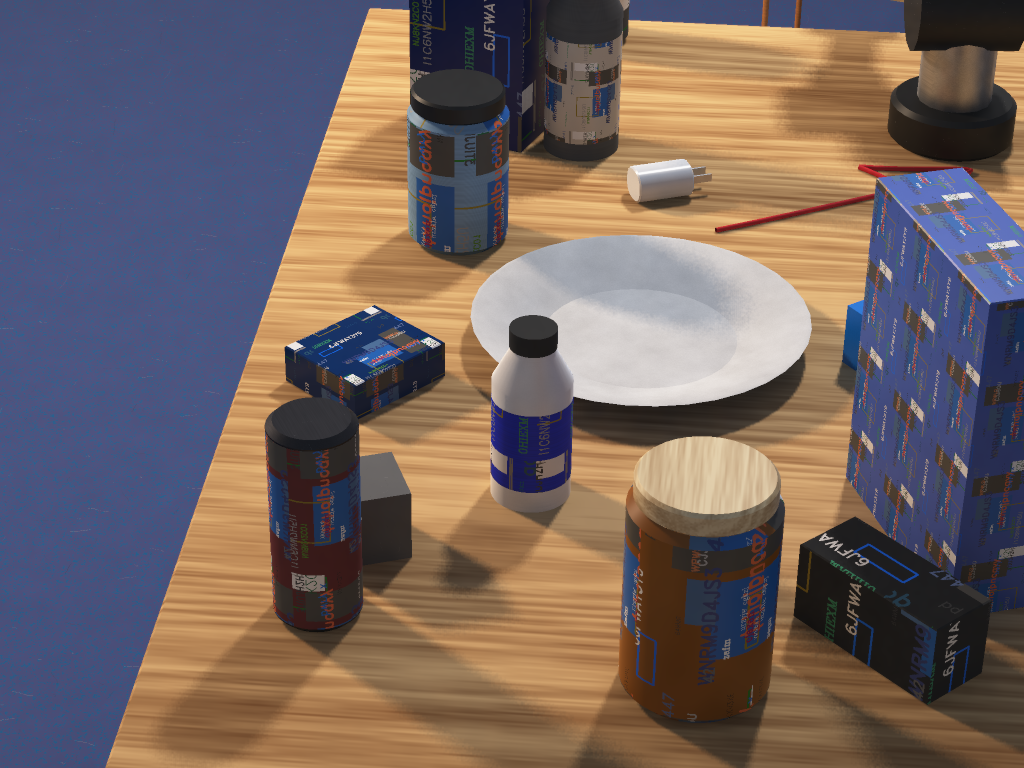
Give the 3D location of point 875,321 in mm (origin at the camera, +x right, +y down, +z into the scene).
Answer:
(222, -38, 1483)

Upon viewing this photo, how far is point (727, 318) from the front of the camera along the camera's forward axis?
173.0 cm

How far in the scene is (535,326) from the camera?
148.7 centimetres

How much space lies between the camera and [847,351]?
168.1cm

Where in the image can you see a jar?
[700,579]

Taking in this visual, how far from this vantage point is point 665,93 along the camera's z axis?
2061mm

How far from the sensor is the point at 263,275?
333.8cm

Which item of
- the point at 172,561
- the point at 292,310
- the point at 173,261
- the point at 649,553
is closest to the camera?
the point at 649,553

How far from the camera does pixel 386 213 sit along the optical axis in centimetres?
186.9

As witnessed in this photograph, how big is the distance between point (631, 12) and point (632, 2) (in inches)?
1.72

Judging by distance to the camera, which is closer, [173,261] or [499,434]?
[499,434]

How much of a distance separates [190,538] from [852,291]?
0.549 m

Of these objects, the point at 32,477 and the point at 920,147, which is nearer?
the point at 920,147

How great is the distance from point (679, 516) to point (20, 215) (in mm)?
2354

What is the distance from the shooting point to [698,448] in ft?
4.375

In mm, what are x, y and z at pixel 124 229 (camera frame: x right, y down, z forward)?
(-550, -219, 3446)

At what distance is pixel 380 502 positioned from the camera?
4.781 ft

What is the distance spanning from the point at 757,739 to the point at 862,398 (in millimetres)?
271
